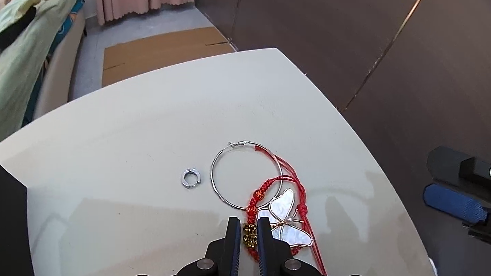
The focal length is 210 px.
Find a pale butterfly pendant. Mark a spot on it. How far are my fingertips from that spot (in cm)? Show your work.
Where the fingertips would meet: at (246, 224), depth ≈ 13.1 cm
Pale butterfly pendant: at (278, 211), depth ≈ 13.6 cm
Forward = object depth - fingertip depth = 13.6 - 13.1 = 0.5 cm
Right of the fingertips ≈ 2.1 cm
Down from the fingertips ≈ -0.7 cm
Straight-line distance = sqrt(forward^2 + right^2 + down^2) = sqrt(0.5^2 + 2.1^2 + (-0.7)^2) = 2.3 cm
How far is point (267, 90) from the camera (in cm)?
19.3
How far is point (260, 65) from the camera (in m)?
0.210
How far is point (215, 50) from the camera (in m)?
0.947
